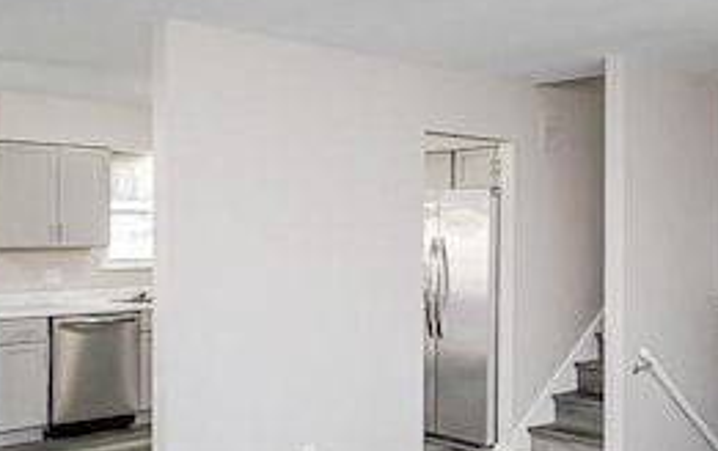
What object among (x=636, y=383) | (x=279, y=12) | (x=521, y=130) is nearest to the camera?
(x=279, y=12)

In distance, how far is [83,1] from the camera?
4.35 meters

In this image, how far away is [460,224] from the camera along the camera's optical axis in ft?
21.4

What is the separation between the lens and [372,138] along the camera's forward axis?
542 centimetres

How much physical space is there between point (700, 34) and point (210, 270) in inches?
103

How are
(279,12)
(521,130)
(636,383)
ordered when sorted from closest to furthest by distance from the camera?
1. (279,12)
2. (636,383)
3. (521,130)

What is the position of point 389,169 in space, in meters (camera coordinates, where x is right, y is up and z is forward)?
(0.18, 0.31, 5.51)

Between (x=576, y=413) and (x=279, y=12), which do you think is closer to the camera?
(x=279, y=12)

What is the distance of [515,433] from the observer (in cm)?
623

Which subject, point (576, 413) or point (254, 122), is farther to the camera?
point (576, 413)

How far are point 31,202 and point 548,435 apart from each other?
4.01 m

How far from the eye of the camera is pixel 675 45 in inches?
196

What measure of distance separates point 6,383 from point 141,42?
116 inches

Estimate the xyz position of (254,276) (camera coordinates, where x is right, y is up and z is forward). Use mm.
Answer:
(-504, -256, 4872)

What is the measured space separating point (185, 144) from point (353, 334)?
1.41m

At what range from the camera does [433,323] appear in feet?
21.9

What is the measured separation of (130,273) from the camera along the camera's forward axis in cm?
814

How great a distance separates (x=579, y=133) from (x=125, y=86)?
121 inches

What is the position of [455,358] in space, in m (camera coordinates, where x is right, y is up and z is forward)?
(0.66, -0.90, 6.54)

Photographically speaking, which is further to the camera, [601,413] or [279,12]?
[601,413]

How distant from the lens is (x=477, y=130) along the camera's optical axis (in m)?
5.98

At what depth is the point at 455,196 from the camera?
6555 mm

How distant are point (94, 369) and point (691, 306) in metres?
4.24
